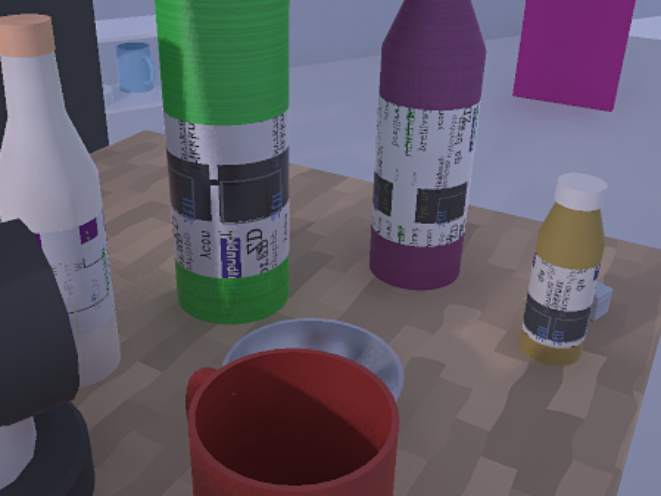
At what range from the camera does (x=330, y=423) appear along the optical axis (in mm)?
374

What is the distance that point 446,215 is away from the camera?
0.577 metres

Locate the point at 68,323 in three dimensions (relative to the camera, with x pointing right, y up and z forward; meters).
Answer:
(-0.120, -0.034, 0.339)

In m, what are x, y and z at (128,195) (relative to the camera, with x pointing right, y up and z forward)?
(-0.205, 0.054, 0.750)

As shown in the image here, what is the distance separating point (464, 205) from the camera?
0.587 m

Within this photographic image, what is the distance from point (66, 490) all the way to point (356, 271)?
1.040ft

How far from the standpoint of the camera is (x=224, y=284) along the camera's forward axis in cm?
53.8

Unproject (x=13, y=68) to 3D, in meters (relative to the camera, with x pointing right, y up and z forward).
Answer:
(-0.172, 0.098, 0.398)

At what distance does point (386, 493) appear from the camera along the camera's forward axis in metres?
0.315

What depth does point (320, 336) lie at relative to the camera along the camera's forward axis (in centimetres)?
50.4

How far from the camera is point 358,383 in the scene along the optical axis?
0.351m

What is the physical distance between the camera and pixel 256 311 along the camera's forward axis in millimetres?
555

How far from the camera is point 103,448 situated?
43.9 centimetres
